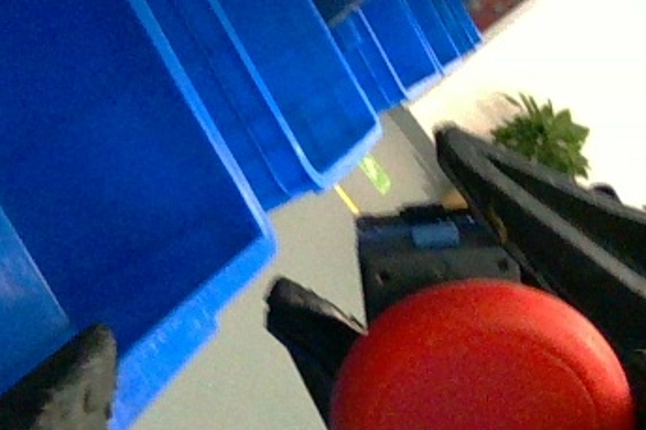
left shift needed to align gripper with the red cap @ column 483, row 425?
no

